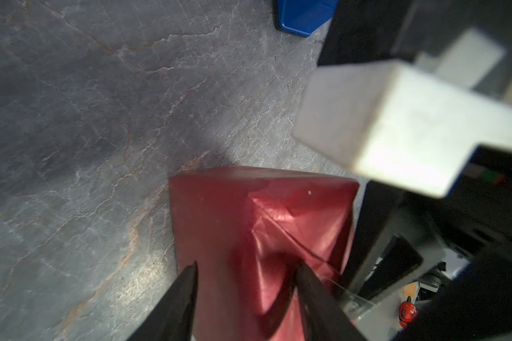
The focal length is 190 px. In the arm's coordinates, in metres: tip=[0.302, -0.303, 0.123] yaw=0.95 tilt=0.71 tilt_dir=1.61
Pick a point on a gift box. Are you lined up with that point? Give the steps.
Gift box: at (256, 220)
Spot straight below the gripper: (240, 279)
Gap right in the image: about -0.003 m
Gap up in the image: about 0.032 m
Image right, in the arm's axes = (cos(yaw), sin(yaw)) = (cos(0.95), sin(0.95)) = (0.582, 0.813)
Image up, in the arm's axes = (-sin(yaw), cos(yaw)) = (-0.813, 0.582)
Move = gap right * image right + gap up * image up = -0.003 * (0.582, 0.813) + 0.032 * (-0.813, 0.582) = (-0.028, 0.016) m
New position = tip + move = (0.302, -0.303) + (-0.028, 0.016) = (0.274, -0.287) m
Length of the move = sqrt((-0.028)^2 + 0.016^2) = 0.032 m
Lined up (within 0.02 m)? 0.032 >= 0.02, so no
